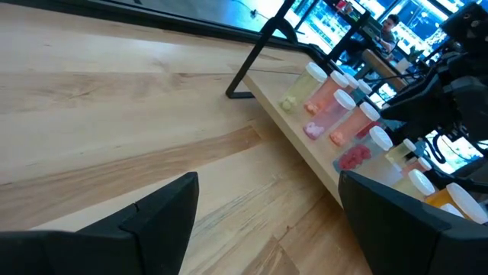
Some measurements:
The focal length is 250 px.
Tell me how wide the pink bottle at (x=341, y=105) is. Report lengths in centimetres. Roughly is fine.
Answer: 2 cm
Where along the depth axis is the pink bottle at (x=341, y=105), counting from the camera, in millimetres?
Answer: 269 mm
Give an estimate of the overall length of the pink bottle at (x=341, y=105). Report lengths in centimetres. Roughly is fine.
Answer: 6 cm
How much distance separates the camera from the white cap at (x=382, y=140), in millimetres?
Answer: 249 mm
